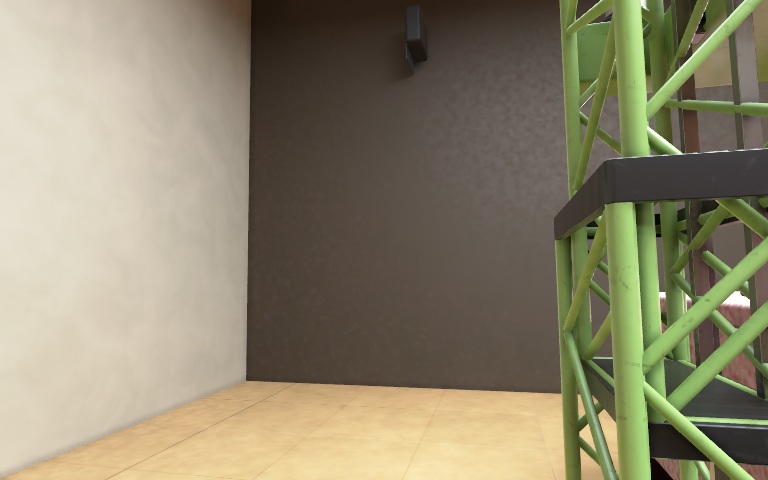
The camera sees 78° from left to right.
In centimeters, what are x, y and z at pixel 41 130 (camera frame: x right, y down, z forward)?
(-160.1, -51.2, 222.1)

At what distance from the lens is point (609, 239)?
318 millimetres

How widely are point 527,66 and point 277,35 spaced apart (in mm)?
2129

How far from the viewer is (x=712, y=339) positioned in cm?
48.0

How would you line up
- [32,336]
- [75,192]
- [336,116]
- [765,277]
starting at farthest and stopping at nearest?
[336,116] → [75,192] → [32,336] → [765,277]

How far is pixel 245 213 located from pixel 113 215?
141.9 cm

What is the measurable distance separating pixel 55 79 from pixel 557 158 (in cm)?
310.8

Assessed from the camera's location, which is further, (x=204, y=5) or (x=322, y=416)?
(x=204, y=5)

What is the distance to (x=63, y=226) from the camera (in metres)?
2.318

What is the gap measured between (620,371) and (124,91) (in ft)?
10.083

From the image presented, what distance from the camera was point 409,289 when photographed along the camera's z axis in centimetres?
366.8

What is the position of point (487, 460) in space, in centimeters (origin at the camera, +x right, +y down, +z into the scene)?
(46.3, 98.5, 212.4)

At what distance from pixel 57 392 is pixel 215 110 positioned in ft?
7.220

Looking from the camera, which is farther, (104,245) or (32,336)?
(104,245)

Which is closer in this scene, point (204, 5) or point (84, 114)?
point (84, 114)

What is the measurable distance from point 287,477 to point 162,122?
227.5cm

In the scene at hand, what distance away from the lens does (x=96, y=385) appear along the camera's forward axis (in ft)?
8.125

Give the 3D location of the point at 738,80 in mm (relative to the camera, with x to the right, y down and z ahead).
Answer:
(289, -130, 387)

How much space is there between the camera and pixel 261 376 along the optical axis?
389.5cm

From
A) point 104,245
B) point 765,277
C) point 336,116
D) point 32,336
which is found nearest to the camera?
point 765,277

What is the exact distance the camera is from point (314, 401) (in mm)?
3215

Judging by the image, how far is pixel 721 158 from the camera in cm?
30.0

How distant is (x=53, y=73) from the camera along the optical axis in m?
2.291
